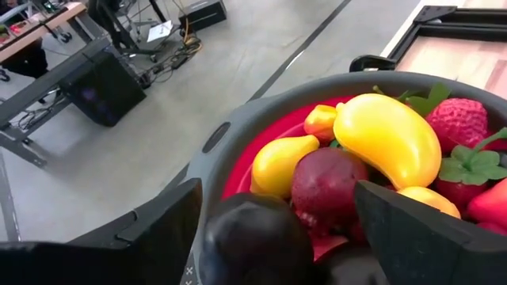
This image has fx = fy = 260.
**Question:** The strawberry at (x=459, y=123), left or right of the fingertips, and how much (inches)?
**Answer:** 4.1 inches right.

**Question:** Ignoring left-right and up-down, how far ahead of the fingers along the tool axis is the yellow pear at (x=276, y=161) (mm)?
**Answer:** Roughly 70 millimeters.

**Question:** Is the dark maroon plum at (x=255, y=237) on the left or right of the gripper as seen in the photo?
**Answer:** Left.

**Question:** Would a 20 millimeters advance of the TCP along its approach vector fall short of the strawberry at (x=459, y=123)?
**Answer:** Yes.

